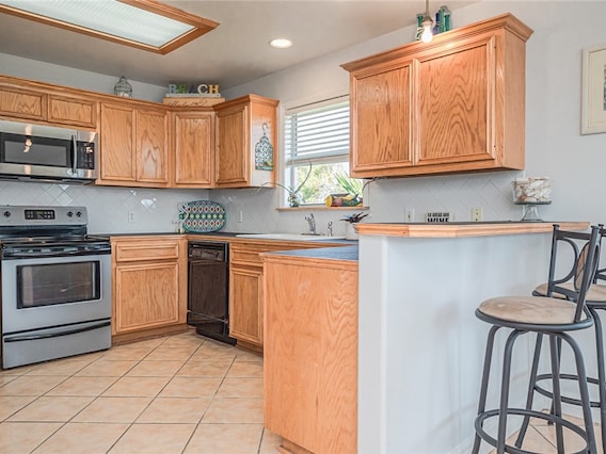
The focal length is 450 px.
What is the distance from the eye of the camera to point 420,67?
279 cm

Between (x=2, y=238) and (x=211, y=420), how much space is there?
241 cm

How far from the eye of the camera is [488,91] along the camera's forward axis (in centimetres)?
249

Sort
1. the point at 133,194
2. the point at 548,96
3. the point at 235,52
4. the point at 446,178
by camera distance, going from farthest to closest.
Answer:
the point at 133,194
the point at 235,52
the point at 446,178
the point at 548,96

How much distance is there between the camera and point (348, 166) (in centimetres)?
377

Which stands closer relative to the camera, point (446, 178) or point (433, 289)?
point (433, 289)

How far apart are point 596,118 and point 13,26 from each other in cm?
388

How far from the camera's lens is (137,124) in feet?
13.8

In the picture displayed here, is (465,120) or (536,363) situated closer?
(536,363)

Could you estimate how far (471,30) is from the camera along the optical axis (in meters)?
2.55

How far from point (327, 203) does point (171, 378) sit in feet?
5.89

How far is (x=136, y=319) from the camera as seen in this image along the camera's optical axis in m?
3.87

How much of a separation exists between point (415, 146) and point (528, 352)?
1.37 metres

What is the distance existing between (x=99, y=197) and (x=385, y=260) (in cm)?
355

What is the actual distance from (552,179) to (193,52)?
2.91 m

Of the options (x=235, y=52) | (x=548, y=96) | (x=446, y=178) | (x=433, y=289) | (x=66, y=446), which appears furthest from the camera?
(x=235, y=52)

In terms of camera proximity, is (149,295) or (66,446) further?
(149,295)

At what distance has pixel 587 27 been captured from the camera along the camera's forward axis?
2.43 meters

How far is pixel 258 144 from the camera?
4174 millimetres

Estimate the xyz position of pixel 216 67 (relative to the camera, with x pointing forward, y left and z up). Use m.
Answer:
(4.18, 0.81, 1.48)

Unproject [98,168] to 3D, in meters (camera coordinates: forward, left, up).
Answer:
(3.96, 1.80, 0.51)

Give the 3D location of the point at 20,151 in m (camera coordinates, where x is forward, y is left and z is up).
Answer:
(3.51, 2.20, 0.59)

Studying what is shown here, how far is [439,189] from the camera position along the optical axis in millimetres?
3064
